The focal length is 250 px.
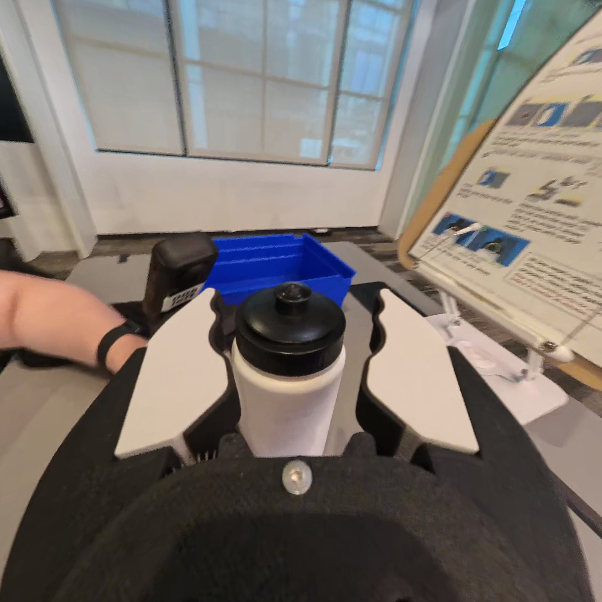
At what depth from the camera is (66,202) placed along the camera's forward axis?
1.964 metres

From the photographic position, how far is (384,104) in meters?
2.898

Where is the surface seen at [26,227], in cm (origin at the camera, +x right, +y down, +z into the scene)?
(-220.2, -58.6, 202.3)

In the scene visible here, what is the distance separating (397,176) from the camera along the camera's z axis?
3.234m

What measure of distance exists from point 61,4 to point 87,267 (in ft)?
8.396

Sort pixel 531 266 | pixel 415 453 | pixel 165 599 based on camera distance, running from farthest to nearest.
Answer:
pixel 531 266 → pixel 415 453 → pixel 165 599

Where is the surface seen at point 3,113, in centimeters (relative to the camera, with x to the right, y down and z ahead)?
(-105.8, -66.6, 89.8)

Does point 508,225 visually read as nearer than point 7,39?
Yes

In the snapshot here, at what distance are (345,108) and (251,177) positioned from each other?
50.84 inches

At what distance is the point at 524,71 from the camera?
10.922ft

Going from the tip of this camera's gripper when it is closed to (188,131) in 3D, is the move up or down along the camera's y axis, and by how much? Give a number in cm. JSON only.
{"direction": "up", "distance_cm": 157.7}

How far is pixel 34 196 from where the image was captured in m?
1.971

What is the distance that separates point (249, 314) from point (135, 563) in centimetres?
10.5

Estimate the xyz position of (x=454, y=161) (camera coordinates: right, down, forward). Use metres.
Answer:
(0.239, -0.217, 0.395)

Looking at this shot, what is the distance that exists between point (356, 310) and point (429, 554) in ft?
1.642

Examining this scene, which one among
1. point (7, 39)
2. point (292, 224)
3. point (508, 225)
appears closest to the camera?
point (508, 225)

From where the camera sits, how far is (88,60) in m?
1.911

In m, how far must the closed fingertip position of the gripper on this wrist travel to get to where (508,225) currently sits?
0.327

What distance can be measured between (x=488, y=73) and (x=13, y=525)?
4.942 m

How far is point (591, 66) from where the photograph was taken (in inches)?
11.34

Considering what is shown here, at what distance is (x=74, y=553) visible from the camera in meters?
0.044

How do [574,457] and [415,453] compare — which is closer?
[415,453]

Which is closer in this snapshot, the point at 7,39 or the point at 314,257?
the point at 314,257

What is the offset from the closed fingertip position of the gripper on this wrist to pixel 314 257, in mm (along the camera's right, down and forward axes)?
(31, -91, 421)

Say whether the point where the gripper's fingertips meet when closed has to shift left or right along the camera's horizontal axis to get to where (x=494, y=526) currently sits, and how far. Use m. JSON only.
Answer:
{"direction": "right", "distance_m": 0.037}

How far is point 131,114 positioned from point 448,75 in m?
3.001

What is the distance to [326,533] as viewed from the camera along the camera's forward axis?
0.043 meters
